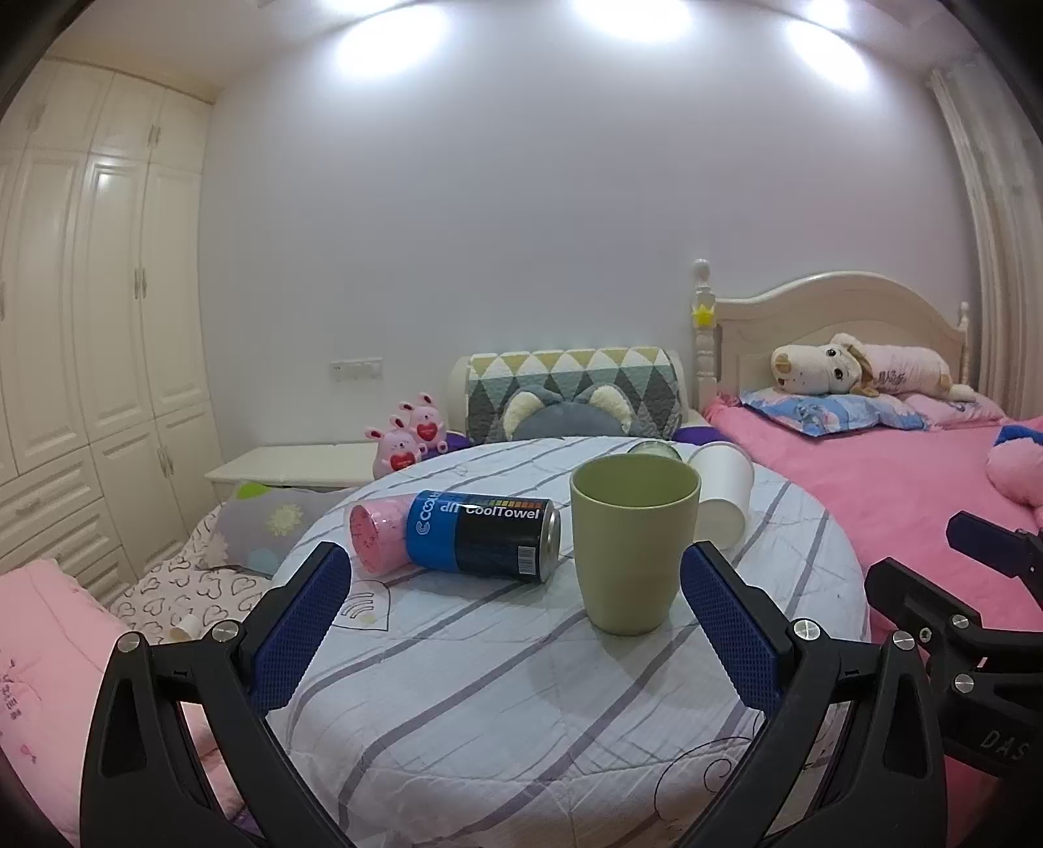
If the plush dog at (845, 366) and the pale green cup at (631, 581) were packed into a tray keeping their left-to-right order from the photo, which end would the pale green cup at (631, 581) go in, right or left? left
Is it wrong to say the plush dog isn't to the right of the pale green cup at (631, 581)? yes
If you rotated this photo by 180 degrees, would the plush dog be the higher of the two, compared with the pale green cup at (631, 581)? no
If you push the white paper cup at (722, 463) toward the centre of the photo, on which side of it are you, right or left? right
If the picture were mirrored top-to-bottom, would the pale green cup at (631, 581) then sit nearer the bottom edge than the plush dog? no
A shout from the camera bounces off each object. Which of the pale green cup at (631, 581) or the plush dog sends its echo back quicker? the pale green cup
